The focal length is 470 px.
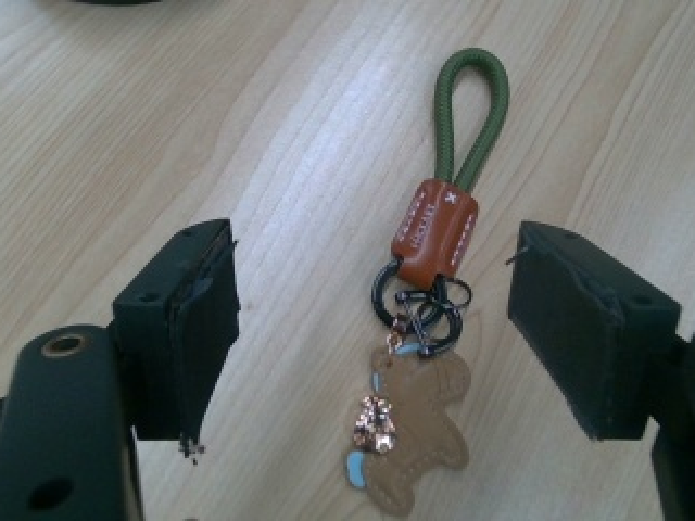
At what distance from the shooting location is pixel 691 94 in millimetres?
206

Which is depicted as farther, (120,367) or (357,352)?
(357,352)

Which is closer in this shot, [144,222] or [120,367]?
[120,367]

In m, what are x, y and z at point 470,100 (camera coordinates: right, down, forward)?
(0.053, -0.069, 0.203)

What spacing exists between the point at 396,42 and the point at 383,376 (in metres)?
0.144

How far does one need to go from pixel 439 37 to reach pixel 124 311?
0.620 feet

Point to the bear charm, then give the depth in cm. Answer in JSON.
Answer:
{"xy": [411, 433], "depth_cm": 16.7}

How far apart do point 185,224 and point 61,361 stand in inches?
4.84

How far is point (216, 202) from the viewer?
188 mm

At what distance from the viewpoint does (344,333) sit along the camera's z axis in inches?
7.01

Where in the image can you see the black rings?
(418, 311)

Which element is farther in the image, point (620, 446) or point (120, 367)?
point (620, 446)

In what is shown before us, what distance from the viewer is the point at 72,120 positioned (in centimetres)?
19.4

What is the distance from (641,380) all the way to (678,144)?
0.170 metres

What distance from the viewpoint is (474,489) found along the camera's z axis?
6.54 inches

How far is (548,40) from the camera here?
21.0cm

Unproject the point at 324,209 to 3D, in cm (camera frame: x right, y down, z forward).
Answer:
(-0.9, -2.0, 18.9)

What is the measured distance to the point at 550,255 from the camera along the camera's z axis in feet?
0.309

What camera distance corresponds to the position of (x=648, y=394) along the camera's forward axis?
77mm
